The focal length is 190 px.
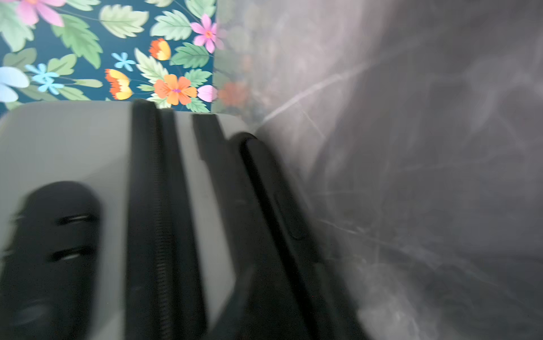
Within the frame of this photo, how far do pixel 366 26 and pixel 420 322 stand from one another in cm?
14.4

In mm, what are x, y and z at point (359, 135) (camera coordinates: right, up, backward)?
(45, 16, -111)

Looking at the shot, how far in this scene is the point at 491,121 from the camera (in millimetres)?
65

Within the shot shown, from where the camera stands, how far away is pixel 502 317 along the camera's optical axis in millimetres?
68

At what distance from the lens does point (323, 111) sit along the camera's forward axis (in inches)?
5.29

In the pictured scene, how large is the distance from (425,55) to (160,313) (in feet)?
0.52

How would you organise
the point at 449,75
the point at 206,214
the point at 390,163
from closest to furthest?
1. the point at 449,75
2. the point at 390,163
3. the point at 206,214

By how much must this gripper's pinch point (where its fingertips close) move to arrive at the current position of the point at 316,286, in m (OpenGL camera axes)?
(0.020, -0.016, -0.015)

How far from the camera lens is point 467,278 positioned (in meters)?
0.08

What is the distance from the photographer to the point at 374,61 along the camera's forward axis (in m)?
0.10

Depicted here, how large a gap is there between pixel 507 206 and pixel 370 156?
0.176 ft

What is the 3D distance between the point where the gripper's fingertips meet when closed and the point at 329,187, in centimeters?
6.5

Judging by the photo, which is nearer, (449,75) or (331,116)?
(449,75)

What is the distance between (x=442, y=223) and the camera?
0.08 meters

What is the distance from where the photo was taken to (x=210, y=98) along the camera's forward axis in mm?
473

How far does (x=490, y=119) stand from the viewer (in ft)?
0.21

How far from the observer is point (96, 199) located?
0.11 metres

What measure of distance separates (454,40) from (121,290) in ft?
0.57

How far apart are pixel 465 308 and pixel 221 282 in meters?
0.11

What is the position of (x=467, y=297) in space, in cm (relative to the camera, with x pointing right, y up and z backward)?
(7.4, -5.1, -7.6)

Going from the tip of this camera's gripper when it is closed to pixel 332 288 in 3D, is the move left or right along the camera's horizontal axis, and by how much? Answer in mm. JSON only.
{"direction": "right", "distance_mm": 22}

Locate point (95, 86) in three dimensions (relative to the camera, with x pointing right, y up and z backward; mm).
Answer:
(-370, 143, -373)

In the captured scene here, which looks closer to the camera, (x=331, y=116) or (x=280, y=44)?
(x=331, y=116)

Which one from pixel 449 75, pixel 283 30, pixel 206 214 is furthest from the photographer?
pixel 283 30

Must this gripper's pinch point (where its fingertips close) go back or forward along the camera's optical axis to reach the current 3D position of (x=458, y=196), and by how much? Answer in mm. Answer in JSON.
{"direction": "back", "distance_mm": 19}

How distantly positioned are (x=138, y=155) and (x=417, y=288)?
18.1 centimetres
